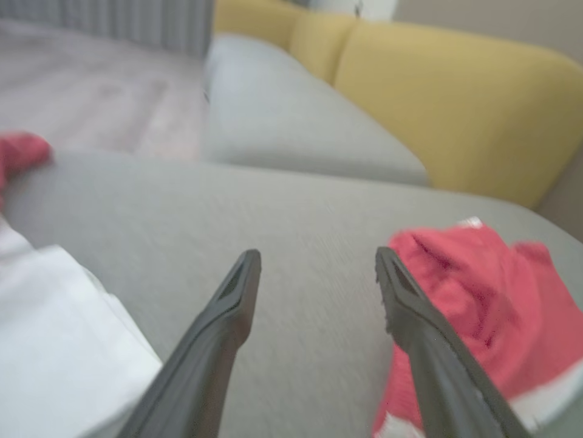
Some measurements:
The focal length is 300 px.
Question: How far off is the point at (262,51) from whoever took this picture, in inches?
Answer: 74.7

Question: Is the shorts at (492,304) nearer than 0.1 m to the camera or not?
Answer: nope

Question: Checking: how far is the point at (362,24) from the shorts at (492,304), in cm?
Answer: 160.7

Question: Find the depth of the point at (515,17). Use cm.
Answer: 96.1

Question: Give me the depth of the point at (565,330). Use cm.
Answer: 26.5

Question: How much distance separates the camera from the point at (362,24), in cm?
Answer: 144.1

